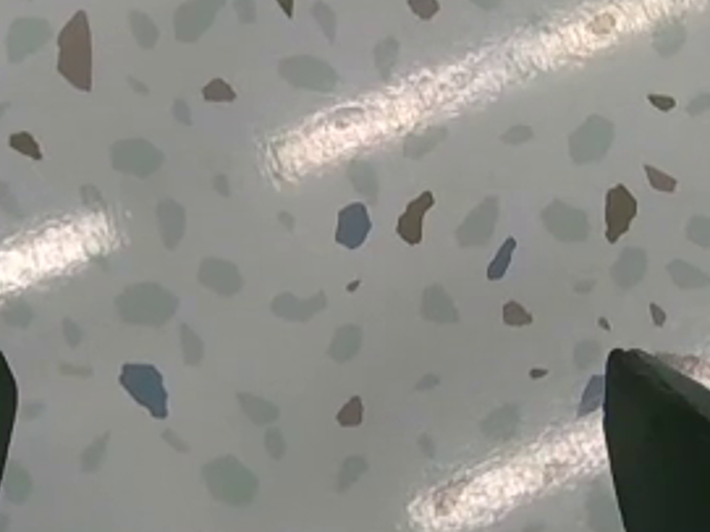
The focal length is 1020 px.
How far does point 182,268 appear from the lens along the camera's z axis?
349mm

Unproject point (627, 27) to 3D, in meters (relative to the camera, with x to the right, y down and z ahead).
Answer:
(0.099, -0.087, 0.366)

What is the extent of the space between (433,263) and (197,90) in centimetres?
10.1

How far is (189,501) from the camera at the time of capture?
1.145 feet

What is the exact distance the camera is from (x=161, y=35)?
34.9 cm

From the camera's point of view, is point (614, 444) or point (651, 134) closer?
point (614, 444)

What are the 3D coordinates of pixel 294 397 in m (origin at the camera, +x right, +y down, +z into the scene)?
(-0.020, 0.044, 0.353)

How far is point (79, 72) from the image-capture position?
0.347 m

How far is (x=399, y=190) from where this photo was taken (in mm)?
357

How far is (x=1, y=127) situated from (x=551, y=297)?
19.9 centimetres

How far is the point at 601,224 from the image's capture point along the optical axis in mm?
364

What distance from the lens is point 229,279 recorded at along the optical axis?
1.151 ft

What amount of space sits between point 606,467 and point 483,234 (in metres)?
0.093

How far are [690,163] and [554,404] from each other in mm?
100

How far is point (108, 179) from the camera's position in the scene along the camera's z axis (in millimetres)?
347

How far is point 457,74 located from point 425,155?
0.103ft

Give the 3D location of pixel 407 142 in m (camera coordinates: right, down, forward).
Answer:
(0.018, -0.044, 0.358)

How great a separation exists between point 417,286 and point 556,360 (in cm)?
5.6

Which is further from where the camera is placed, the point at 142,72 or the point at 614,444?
the point at 142,72

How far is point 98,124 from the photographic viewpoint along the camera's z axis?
347mm
